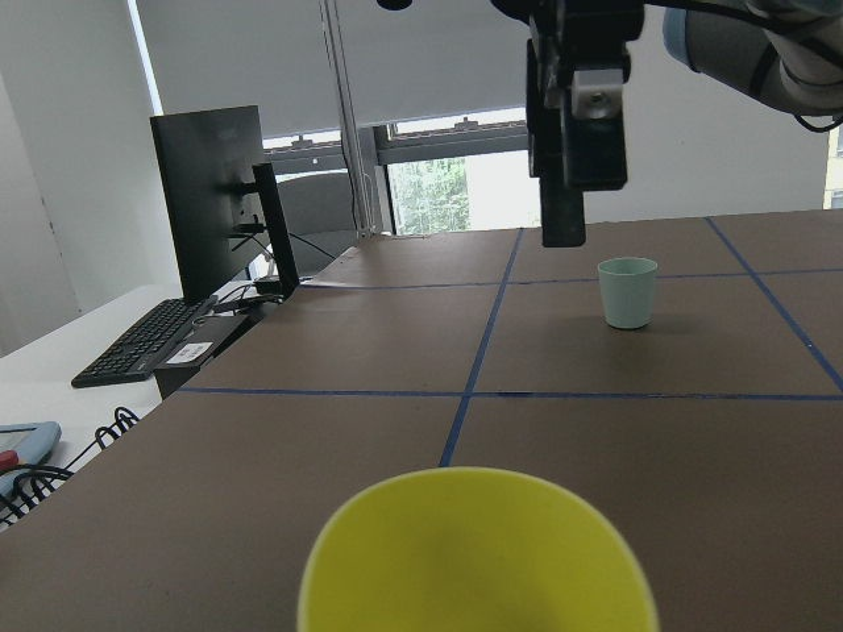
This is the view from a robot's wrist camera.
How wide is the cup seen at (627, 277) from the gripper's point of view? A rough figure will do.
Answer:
7 centimetres
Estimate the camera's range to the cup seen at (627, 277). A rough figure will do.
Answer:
80 centimetres
